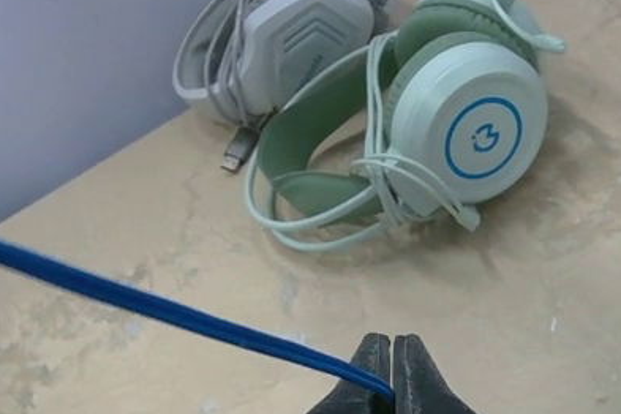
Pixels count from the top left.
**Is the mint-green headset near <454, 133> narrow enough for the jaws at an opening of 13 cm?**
no

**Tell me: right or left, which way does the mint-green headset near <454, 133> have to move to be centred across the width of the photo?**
left

